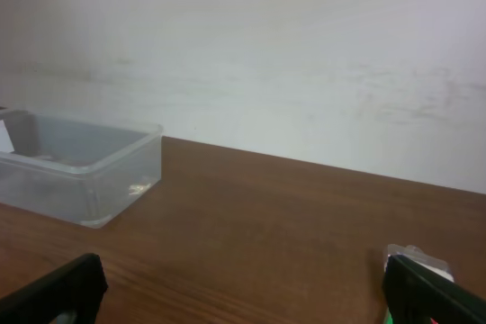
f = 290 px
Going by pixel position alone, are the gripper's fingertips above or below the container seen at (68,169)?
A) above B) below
B
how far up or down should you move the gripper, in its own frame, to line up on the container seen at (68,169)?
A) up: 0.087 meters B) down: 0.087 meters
B
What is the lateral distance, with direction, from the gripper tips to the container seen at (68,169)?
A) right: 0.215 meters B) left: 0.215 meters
B
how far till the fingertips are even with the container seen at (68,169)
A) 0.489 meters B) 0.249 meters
B
